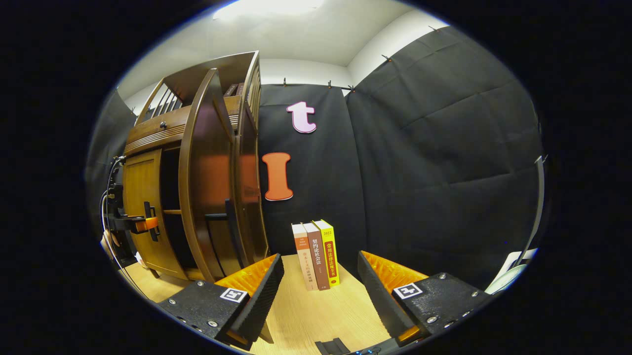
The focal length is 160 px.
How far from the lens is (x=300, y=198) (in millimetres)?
1019

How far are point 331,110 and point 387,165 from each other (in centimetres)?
66.9

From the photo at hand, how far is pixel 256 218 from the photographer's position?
2.013ft

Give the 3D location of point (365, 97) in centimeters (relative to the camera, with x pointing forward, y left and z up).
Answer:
(104.8, -37.5, 74.9)

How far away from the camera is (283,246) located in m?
0.964

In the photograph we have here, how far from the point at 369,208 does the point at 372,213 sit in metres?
0.049

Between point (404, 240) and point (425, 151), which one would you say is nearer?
point (425, 151)

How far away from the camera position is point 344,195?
1.077m

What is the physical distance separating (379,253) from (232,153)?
1107 millimetres

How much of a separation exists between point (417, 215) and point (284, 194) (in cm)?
81.4

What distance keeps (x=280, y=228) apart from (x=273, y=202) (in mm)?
199

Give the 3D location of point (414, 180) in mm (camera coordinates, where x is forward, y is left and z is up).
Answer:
(730, -520, 6)

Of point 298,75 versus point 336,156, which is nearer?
point 336,156

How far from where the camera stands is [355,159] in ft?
3.691

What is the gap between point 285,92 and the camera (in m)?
1.075

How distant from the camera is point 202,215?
0.138m

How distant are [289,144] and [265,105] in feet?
1.365

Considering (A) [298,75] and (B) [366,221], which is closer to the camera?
(B) [366,221]

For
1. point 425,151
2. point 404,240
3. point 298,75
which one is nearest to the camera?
point 425,151

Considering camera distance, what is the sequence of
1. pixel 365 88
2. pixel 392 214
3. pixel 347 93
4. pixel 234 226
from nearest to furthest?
pixel 234 226 < pixel 392 214 < pixel 365 88 < pixel 347 93

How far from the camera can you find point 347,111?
3.865 ft

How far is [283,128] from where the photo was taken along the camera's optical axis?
40.65 inches

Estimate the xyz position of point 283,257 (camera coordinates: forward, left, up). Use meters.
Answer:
(0.890, 0.219, -0.555)
